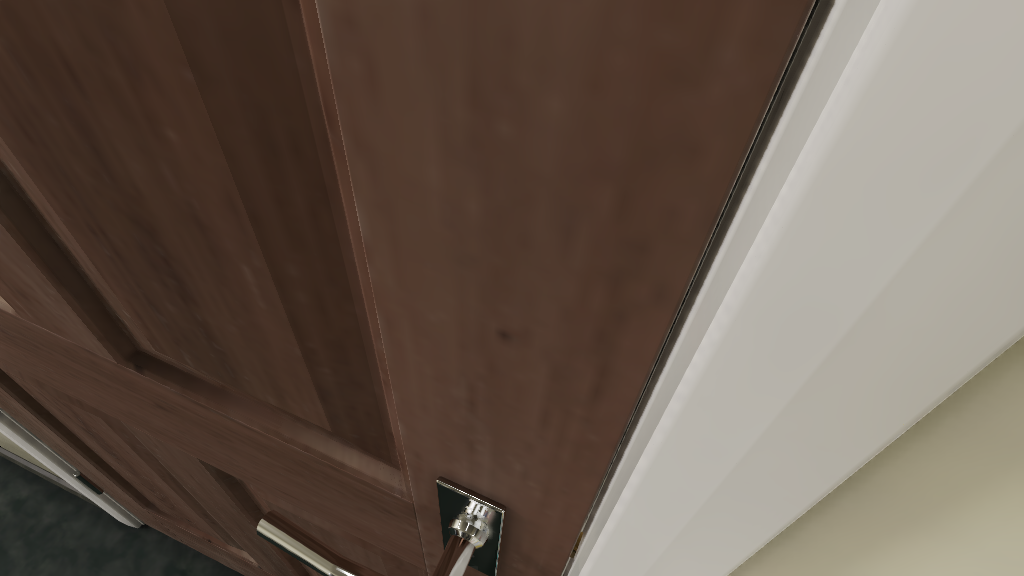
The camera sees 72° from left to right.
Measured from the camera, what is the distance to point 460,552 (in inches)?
16.46

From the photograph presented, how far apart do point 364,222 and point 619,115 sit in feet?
0.343

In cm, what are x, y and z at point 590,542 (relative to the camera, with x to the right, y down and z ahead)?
(4.1, 13.2, 36.7)

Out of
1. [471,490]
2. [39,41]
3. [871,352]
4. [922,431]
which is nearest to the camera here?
[871,352]

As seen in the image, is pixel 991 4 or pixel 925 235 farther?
pixel 925 235

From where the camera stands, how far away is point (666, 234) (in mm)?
175

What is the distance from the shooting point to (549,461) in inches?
12.34

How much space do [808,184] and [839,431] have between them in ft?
0.258

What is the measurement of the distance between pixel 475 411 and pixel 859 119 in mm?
218

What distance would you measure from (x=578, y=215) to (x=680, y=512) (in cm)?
13.4

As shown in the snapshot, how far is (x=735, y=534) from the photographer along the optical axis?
251 mm

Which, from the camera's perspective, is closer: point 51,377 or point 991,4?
point 991,4

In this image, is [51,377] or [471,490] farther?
[51,377]

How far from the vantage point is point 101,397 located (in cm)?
62.6

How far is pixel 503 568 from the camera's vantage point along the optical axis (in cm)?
49.0

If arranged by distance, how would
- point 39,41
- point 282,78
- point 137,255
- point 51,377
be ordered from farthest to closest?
point 51,377 → point 137,255 → point 39,41 → point 282,78

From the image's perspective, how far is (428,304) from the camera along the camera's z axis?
0.251 metres

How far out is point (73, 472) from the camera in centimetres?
116.9

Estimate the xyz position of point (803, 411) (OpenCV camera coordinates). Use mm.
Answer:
(74, 31, 179)

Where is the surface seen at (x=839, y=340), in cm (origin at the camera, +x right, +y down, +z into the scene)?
(7.1, 1.1, 15.4)

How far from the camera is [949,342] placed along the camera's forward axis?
0.141 m

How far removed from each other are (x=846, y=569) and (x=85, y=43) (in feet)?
1.062

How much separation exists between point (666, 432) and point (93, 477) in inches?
47.64
